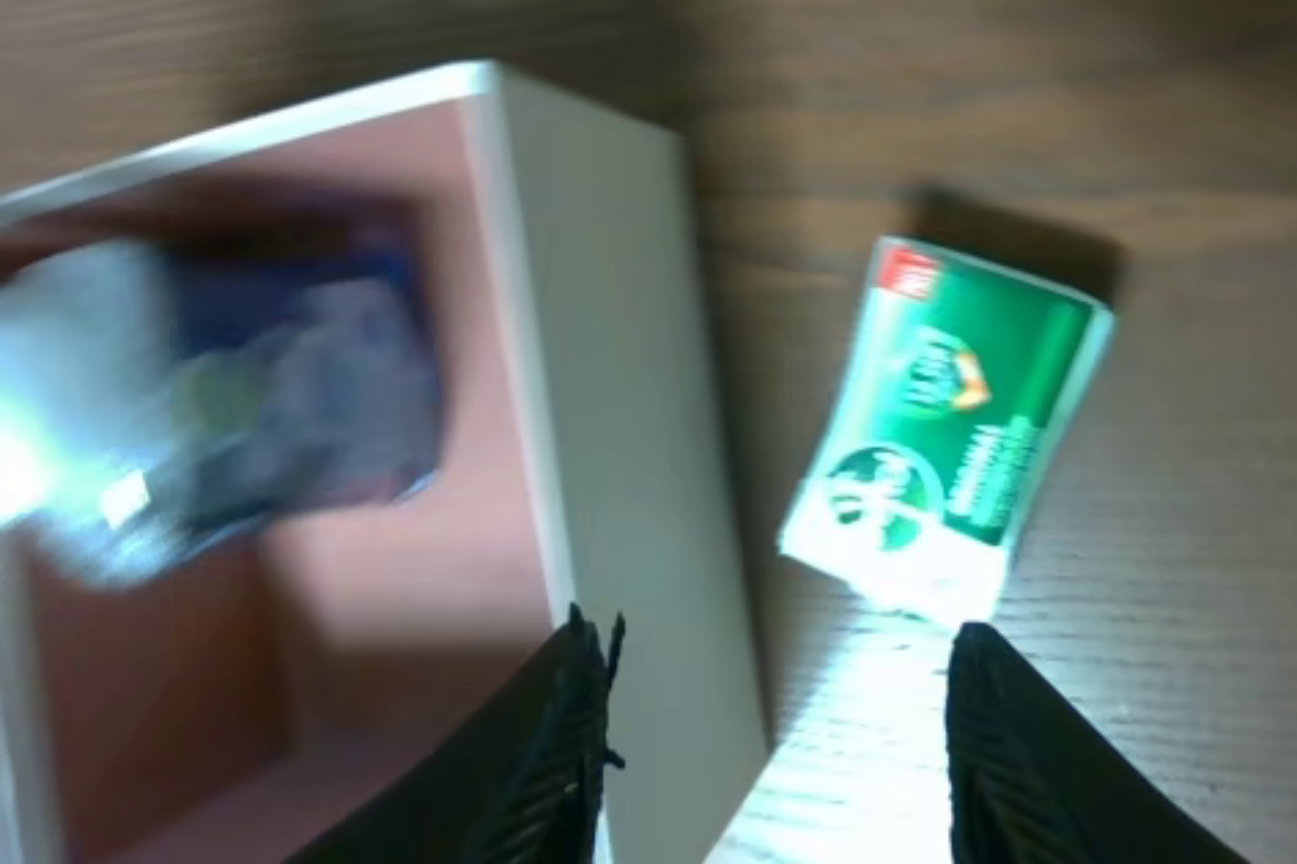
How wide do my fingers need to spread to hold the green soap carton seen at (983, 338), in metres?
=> 0.050
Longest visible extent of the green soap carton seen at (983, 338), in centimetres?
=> 8.4
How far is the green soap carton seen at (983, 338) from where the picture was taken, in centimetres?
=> 20.5
